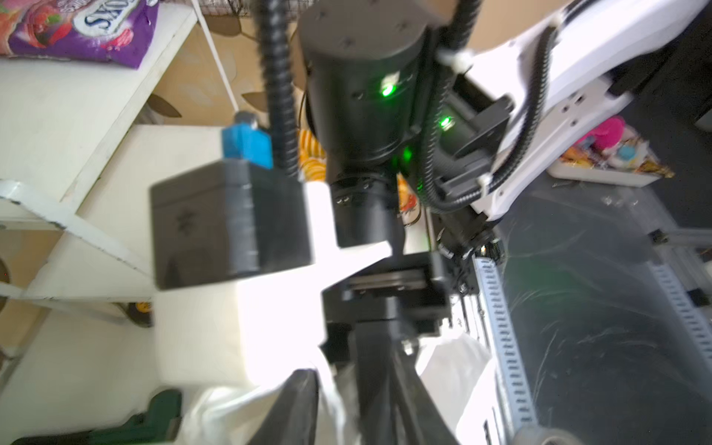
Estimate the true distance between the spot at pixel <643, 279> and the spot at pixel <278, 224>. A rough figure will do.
76 centimetres
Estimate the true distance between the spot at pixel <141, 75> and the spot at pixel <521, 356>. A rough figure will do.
63 centimetres
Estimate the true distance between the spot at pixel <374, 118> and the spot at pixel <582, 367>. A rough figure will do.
56 centimetres
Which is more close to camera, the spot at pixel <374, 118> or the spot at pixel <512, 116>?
the spot at pixel <374, 118>
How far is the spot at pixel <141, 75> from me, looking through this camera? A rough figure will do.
23 centimetres
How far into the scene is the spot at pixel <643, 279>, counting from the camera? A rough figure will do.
51 centimetres
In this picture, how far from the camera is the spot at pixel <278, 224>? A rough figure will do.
6 centimetres
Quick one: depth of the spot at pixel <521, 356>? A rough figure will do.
43 centimetres
